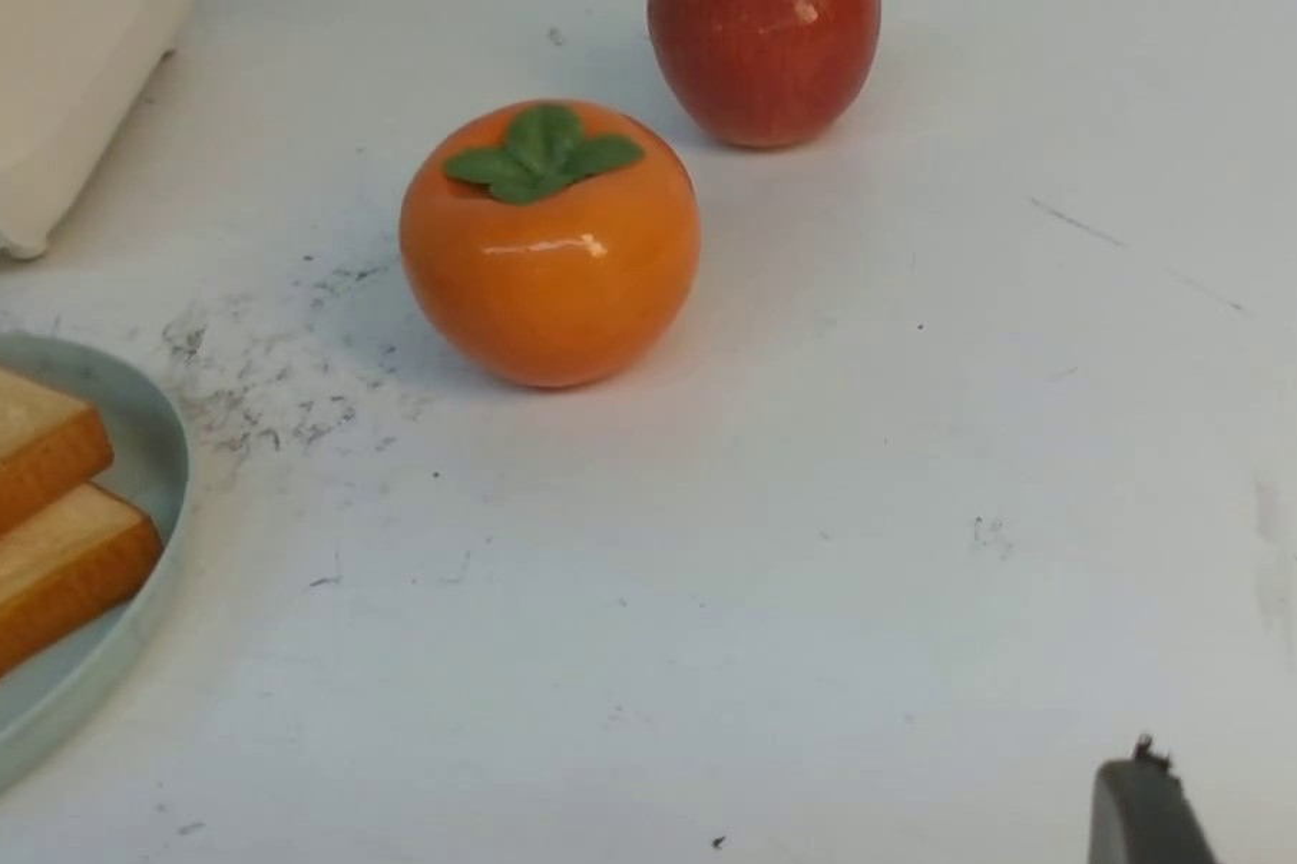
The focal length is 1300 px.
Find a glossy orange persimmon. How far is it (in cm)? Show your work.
Location: (548, 244)
Endpoints: (439, 147), (666, 329)
Apparent size = √((666 - 439)² + (329 - 147)²) = 291 px
Actual size ≈ 8.1 cm
Depth = focal length · actual size / apparent size = 1300 · 8.1 / 291 = 36.2 cm
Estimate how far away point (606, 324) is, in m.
0.34
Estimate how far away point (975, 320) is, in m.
0.39
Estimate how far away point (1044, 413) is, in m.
0.35
